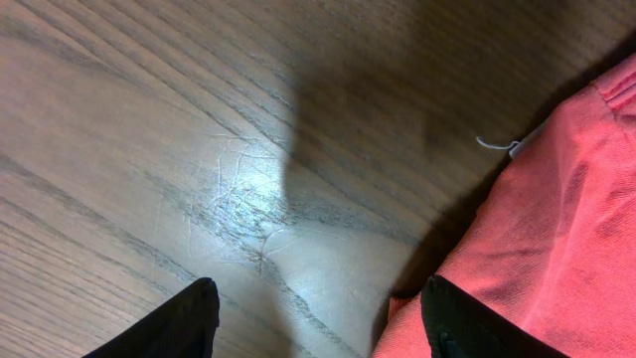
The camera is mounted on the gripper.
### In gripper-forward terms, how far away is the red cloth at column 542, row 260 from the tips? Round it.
4 cm

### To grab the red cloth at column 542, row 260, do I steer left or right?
right

